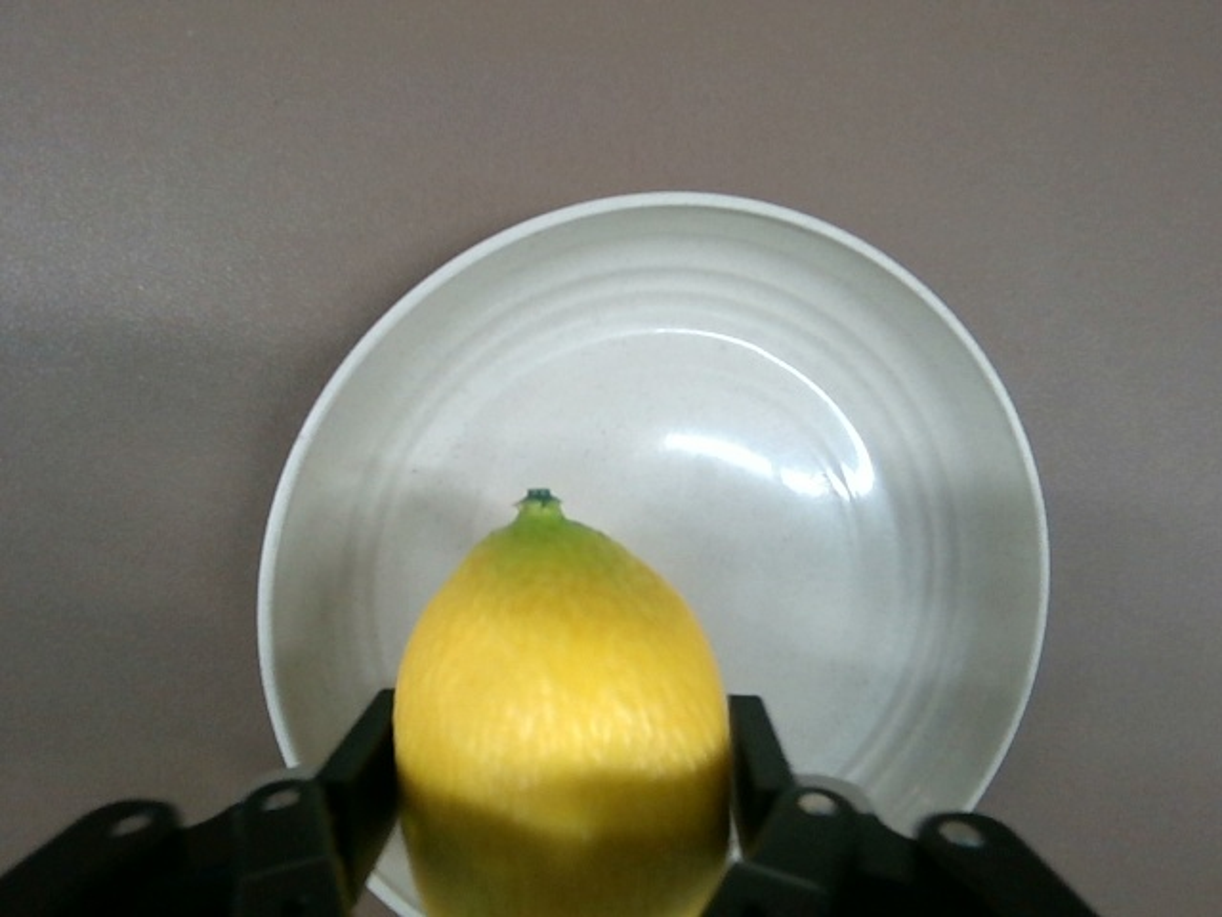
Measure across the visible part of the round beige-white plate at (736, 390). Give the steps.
Actual span ≈ 18.4 cm
Edge pixels: (290, 456), (1046, 538)
Span in the image = √((1046 - 290)² + (538 - 456)²) = 760 px
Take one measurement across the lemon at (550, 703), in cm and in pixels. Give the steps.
Actual span ≈ 5.5 cm
Edge pixels: (396, 703), (724, 703)
Span in the image = 724 - 396 = 328 px
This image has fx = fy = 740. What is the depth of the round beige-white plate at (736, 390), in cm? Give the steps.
Distance = focal length × actual span / span in the image = 740 × 18.4 / 760 = 17.9 cm
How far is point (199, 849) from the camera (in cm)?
10.7
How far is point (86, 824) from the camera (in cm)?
10.2
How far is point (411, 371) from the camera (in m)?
0.169
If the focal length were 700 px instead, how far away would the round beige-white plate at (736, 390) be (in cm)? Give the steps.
Distance = focal length × actual span / span in the image = 700 × 18.4 / 760 = 16.9 cm
